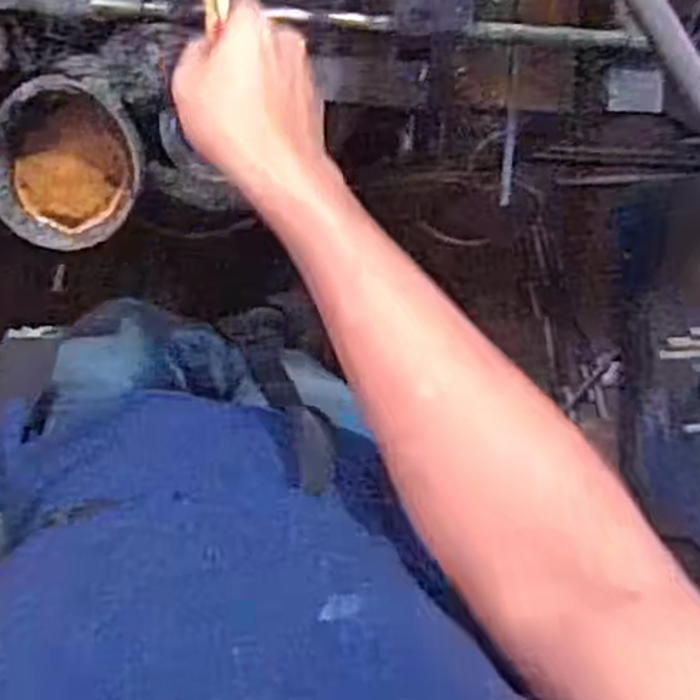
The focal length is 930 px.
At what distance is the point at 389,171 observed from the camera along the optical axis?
4.303 ft

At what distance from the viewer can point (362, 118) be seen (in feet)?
4.240

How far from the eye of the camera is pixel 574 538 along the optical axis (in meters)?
0.391

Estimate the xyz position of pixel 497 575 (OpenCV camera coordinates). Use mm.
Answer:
(58, 86, 407)

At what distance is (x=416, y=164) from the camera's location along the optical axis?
1.287 metres

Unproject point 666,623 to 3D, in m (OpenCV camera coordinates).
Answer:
(0.111, 0.093, 0.369)

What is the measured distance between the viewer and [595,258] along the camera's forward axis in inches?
56.27

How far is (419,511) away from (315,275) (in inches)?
4.51

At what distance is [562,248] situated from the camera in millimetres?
1460

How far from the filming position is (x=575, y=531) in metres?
0.391

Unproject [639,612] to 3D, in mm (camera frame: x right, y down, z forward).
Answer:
(103, 91, 374)

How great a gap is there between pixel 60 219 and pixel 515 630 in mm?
461

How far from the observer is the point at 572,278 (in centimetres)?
147.3

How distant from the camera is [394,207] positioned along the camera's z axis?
133.8 centimetres
